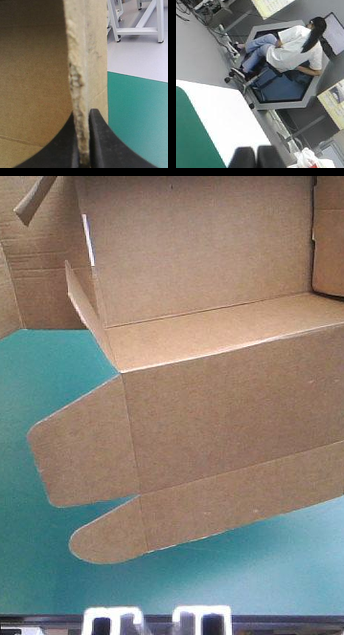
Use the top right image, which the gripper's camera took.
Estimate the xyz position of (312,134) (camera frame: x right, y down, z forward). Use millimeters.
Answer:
(676, 650, 4717)

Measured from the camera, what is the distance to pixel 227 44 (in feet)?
15.484

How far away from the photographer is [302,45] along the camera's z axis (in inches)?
161.74

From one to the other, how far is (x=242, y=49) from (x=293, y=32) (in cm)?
80.4

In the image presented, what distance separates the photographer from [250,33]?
15.424 feet

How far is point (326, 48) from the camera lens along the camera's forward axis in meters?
4.616

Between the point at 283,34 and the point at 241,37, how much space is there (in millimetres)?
957

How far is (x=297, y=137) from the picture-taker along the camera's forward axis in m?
4.773

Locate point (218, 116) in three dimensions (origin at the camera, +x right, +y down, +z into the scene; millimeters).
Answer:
(-191, 151, 1671)

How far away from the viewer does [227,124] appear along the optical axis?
67.32 inches

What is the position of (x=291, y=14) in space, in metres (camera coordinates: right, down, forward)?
(0.416, -0.930, 4.844)

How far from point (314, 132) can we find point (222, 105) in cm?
308.1

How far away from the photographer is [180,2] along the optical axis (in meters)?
4.373

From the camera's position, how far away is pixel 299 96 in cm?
441.8

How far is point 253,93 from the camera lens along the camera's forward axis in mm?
4561
